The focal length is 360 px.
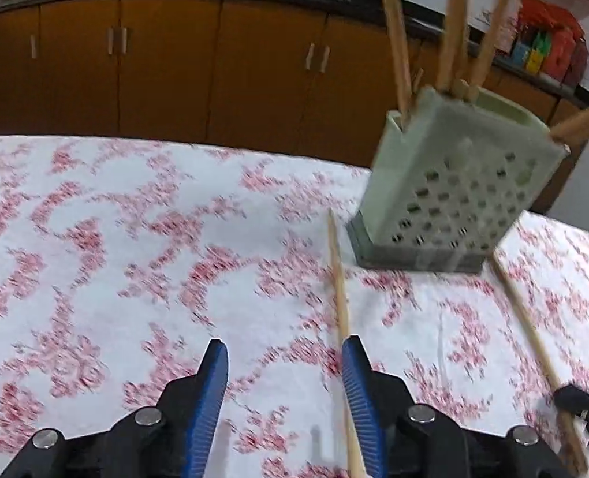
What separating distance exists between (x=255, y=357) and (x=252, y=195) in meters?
0.151

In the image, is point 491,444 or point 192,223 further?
point 192,223

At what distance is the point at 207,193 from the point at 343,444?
0.714 ft

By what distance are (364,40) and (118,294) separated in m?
1.297

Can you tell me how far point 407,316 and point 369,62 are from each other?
4.090 ft

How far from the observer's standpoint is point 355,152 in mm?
1498

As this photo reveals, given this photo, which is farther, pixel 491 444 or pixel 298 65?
pixel 298 65

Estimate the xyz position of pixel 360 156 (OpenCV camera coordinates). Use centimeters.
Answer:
(28.9, -36.3, 151.4)

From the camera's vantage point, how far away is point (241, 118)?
1.368m

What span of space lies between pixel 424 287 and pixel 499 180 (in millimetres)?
101

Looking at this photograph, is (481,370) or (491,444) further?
(481,370)

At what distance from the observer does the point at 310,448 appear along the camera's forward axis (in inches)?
6.27

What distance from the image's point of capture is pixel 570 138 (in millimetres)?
193

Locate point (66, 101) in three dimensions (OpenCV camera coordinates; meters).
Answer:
(-0.953, -0.596, 1.202)

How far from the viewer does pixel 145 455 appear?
6.3cm

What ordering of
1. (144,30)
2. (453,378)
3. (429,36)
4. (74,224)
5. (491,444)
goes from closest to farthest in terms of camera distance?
(491,444)
(453,378)
(74,224)
(144,30)
(429,36)

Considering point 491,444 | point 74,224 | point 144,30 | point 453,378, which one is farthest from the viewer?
point 144,30

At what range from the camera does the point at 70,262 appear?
0.211m

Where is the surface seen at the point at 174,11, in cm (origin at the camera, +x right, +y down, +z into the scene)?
(-42.1, -82.6, 104.2)

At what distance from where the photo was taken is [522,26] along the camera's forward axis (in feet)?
4.714

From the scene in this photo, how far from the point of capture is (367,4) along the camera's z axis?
4.001 feet

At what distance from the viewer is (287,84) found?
1283 mm

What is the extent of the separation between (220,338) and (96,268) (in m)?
0.099
